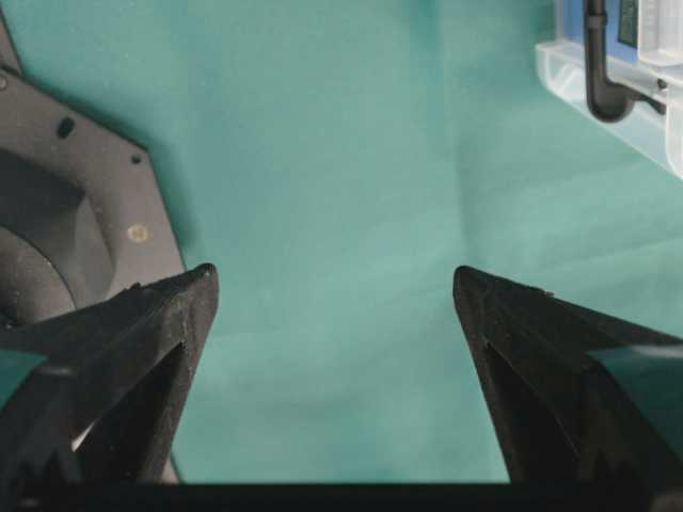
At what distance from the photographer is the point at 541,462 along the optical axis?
0.12 metres

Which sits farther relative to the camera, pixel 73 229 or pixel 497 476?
pixel 497 476

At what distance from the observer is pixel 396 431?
1.734 ft

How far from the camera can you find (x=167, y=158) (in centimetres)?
41.1

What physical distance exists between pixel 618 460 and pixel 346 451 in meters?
0.46

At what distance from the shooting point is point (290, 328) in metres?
0.47

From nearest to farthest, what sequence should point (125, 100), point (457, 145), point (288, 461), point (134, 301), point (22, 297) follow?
point (134, 301) → point (22, 297) → point (125, 100) → point (457, 145) → point (288, 461)

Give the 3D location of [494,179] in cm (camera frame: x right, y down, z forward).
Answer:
(10.7, -4.7, 44.5)

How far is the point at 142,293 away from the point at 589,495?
8.9cm

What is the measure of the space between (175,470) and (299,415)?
10.5 centimetres

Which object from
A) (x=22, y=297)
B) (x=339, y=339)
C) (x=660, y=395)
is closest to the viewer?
(x=660, y=395)

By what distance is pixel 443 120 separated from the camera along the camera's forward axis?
422mm

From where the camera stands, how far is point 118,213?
40.4 cm

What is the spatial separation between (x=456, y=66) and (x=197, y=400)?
0.29 metres

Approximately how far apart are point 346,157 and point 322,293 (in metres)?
0.10

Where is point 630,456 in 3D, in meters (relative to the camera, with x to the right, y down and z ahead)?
(0.039, 0.027, 0.088)

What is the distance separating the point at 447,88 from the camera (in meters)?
0.41

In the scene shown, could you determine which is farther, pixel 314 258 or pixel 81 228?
pixel 314 258

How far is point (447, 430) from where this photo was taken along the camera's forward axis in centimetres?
53.4

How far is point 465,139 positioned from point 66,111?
23.8cm

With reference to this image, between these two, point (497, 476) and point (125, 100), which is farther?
point (497, 476)

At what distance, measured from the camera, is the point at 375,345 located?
1.609 ft

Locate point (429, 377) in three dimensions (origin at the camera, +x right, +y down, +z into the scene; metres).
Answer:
(0.074, 0.095, 0.509)
